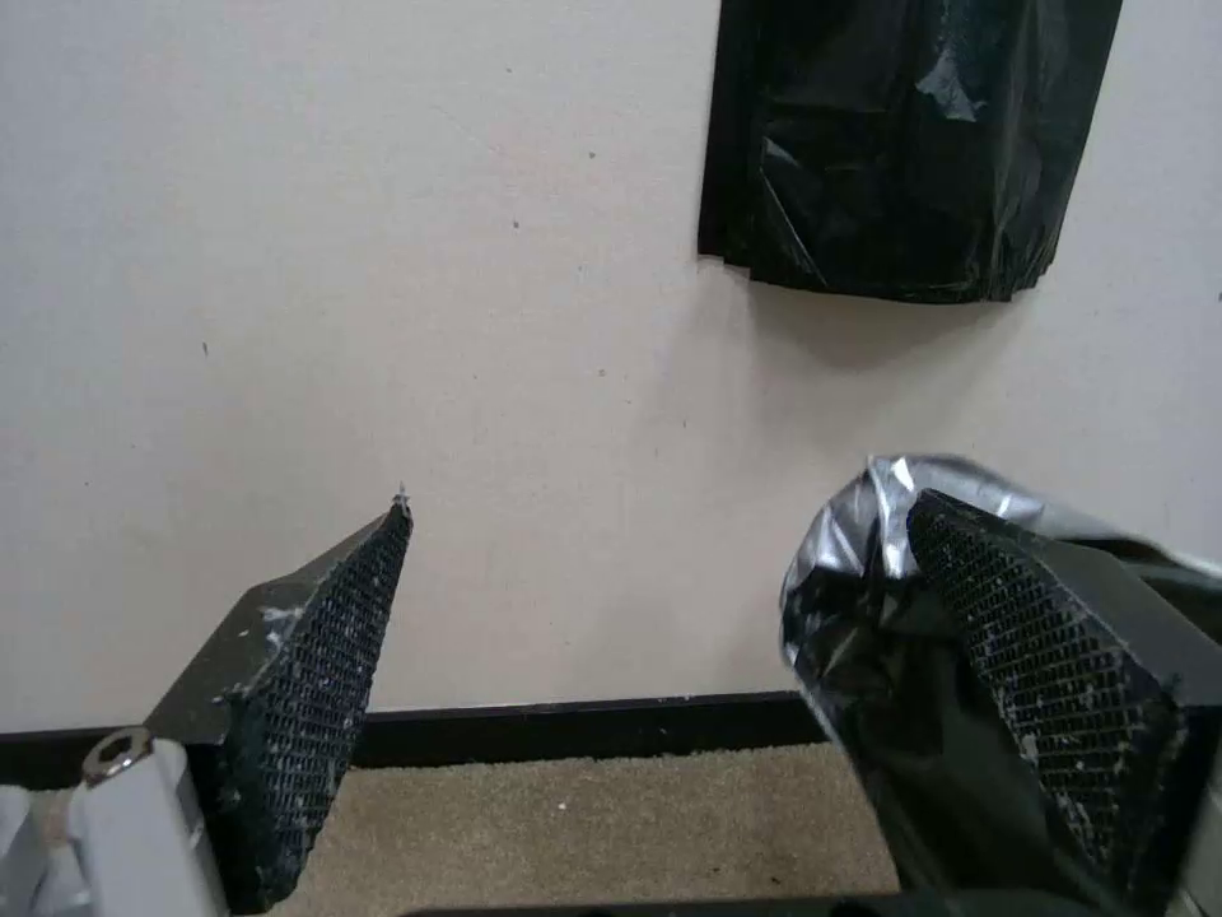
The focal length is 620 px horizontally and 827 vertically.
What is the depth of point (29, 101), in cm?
44.5
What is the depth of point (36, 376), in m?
0.506
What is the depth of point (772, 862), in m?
0.594
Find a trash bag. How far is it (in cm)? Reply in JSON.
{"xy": [898, 142], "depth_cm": 45.5}
